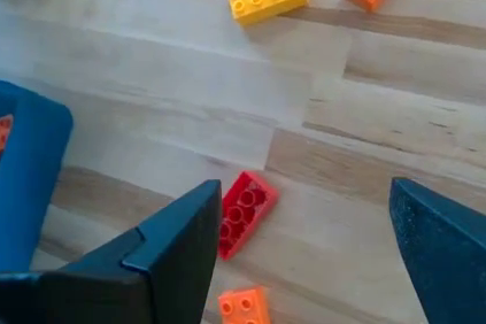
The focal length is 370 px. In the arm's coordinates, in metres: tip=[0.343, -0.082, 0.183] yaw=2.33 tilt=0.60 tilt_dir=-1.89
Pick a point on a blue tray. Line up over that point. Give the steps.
Blue tray: at (15, 198)
Spot straight below the gripper: (365, 191)
Gap right in the image ~ -0.291 m
Gap up in the image ~ -0.005 m
Image right, in the arm's axes = (cos(yaw), sin(yaw)) = (cos(2.33), sin(2.33)) = (-0.688, 0.725)
Image up, in the arm's axes = (-sin(yaw), cos(yaw)) = (-0.725, -0.688)
Move = gap right * image right + gap up * image up = -0.291 * (-0.688, 0.725) + (-0.005) * (-0.725, -0.688) = (0.204, -0.208) m
Goal = tip + move = (0.343, -0.082) + (0.204, -0.208) = (0.547, -0.290) m
Distance to move = sqrt(0.204**2 + (-0.208)**2) = 0.291 m
Lined up to begin with (within 0.02 m)? 0.291 >= 0.02, so no
